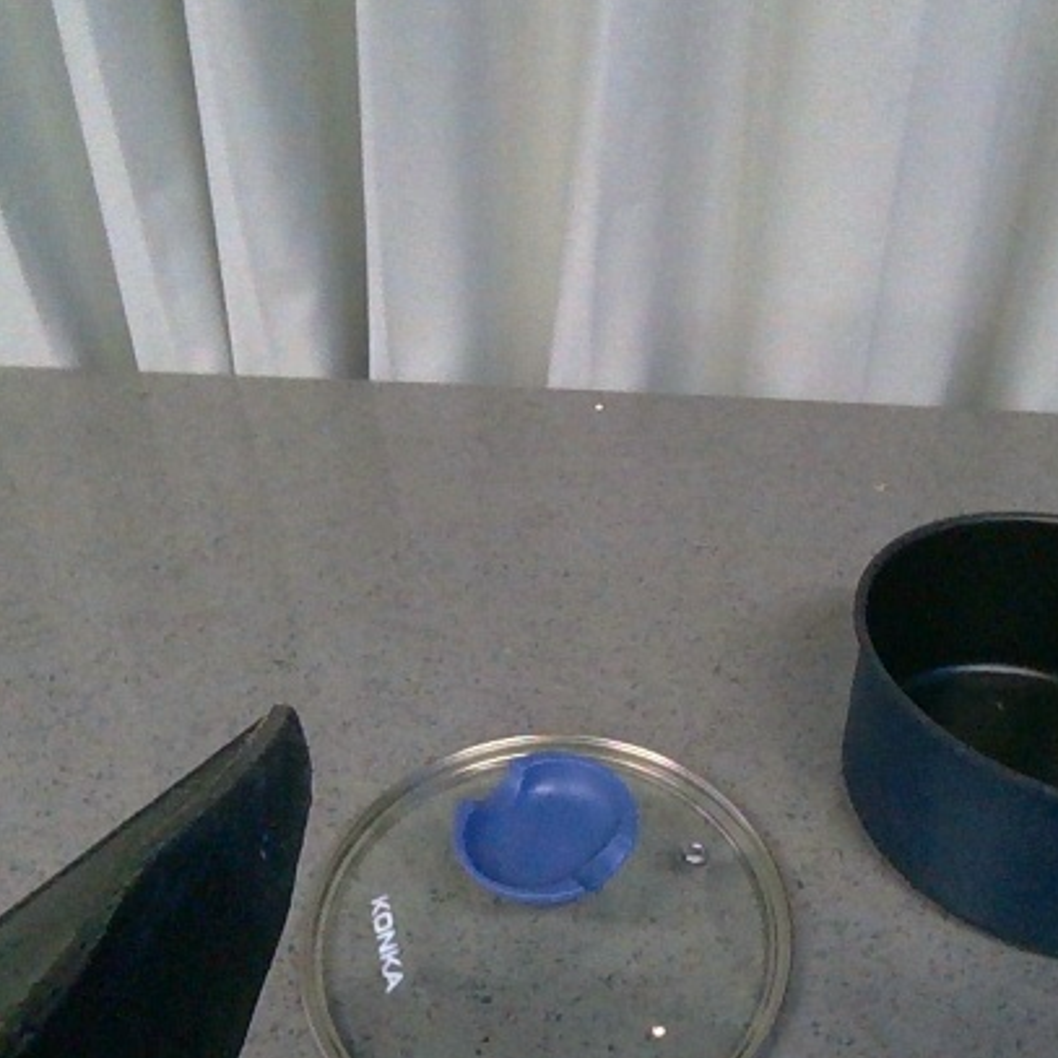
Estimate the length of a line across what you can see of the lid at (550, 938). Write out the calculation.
Actual size ≈ 16.2 cm
Edge pixels: (310, 938), (791, 938)
Apparent size = 791 − 310 = 481 px
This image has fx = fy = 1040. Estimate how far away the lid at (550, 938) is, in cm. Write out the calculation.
Distance = focal length × actual size ÷ apparent size = 1040 × 16.2 ÷ 481 = 35.0 cm
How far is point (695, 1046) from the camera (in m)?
0.32
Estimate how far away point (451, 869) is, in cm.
37.8
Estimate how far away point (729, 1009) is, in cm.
33.1
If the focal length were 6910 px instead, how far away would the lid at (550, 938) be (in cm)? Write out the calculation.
Distance = focal length × actual size ÷ apparent size = 6910 × 16.2 ÷ 481 = 232.7 cm
